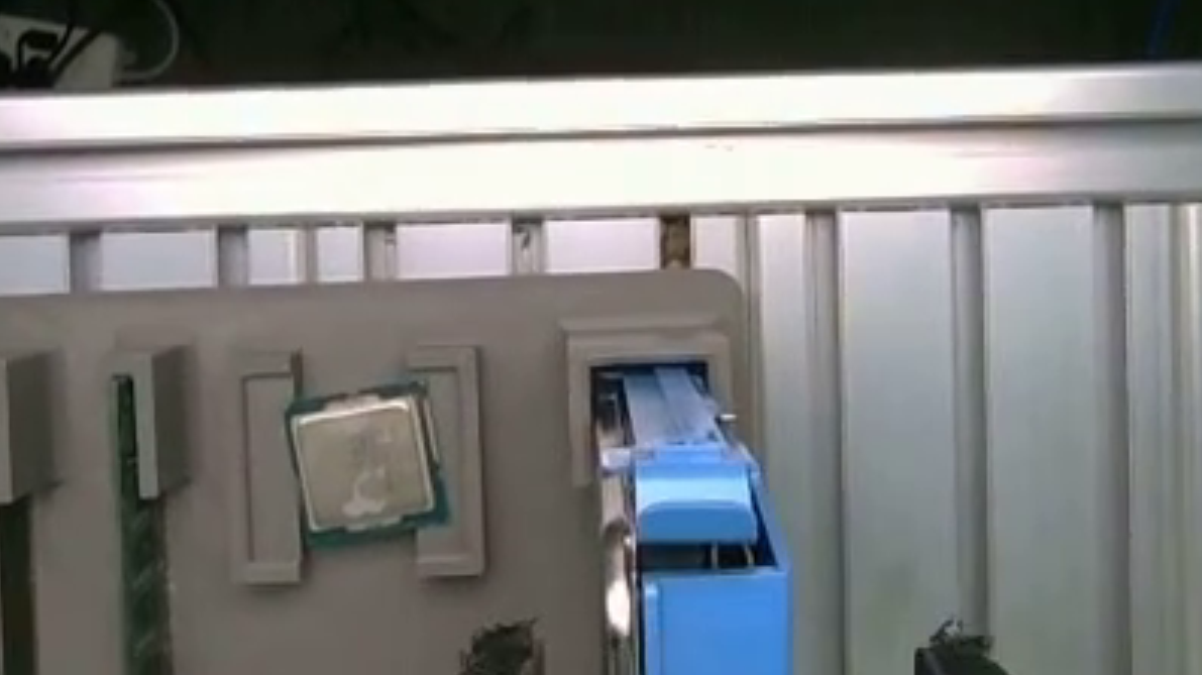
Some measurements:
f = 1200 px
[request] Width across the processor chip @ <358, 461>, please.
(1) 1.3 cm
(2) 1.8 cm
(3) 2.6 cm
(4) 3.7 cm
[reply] (4) 3.7 cm
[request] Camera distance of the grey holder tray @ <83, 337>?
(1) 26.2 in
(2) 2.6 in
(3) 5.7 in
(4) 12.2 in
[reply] (4) 12.2 in
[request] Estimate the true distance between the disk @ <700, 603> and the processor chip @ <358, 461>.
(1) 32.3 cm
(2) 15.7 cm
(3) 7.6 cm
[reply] (2) 15.7 cm
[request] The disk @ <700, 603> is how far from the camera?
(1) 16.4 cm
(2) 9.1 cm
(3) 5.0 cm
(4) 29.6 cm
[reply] (1) 16.4 cm
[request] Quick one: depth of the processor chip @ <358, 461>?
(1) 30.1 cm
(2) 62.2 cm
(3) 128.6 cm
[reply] (1) 30.1 cm
